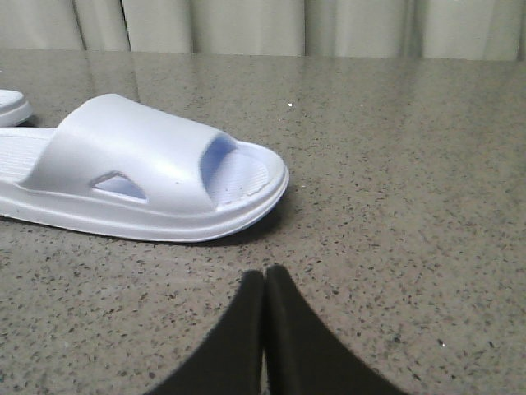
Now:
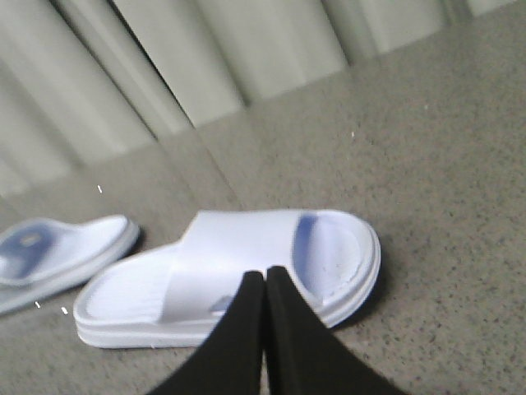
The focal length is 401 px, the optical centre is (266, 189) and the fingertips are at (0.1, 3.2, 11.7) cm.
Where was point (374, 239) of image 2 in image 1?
[285, 171]
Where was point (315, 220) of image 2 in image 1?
[232, 149]
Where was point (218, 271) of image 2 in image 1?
[109, 148]
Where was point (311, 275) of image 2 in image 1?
[212, 189]
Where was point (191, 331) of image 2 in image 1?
[60, 206]
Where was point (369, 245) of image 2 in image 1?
[279, 172]
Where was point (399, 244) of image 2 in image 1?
[303, 195]
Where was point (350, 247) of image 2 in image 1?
[259, 174]
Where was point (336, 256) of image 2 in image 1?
[242, 181]
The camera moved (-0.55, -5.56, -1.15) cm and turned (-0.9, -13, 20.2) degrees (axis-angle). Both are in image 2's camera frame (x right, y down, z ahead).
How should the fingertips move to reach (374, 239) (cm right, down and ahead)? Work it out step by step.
In image 1: (285, 171)
Lens distortion: small
With the camera's turn undone = (285, 171) rotated by (0.9, 13, -20.2) degrees = (368, 142)
Shift in y = 142 - 239 = -97 px
Pixels from centre = 142 - 189 = -47 px
Depth = (focal length * move down - pixels from centre * move ahead) / shift = (401 * (-5.56) - (-47) * (-1.15)) / (-97) = (-2229.56 - 54.05) / (-97) = -2283.61 / (-97) = 23.5 cm
Right of the camera = (x - centre x) * depth / focal length = (374 - 266) * 23.5 / 401 = 6.3 cm
Down from the camera = (y - centre y) * depth / focal length = (239 - 189) * 23.5 / 401 = 2.9 cm
Offset = (right, down, depth) - fingertips = (6.3, 2.9, 23.5) - (0.1, 3.2, 11.7) = (6.2, -0.3, 11.8) cm
Between the fingers? no
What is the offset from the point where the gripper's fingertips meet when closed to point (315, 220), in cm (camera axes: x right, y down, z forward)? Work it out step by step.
In image 1: (232, 149)
Lens distortion: small
With the camera's turn undone = (232, 149) rotated by (0.9, 13, -20.2) degrees = (309, 141)
Shift in y = 141 - 220 = -79 px
Pixels from centre = 141 - 189 = -48 px
Depth = (focal length * move down - pixels from centre * move ahead) / shift = (401 * (-5.56) - (-48) * (-1.15)) / (-79) = (-2229.56 - 55.2) / (-79) = -2284.76 / (-79) = 28.9 cm
Right of the camera = (x - centre x) * depth / focal length = (315 - 266) * 28.9 / 401 = 3.5 cm
Down from the camera = (y - centre y) * depth / focal length = (220 - 189) * 28.9 / 401 = 2.2 cm
Offset = (right, down, depth) - fingertips = (3.5, 2.2, 28.9) - (0.1, 3.2, 11.7) = (3.4, -1.0, 17.2) cm
Between the fingers? no
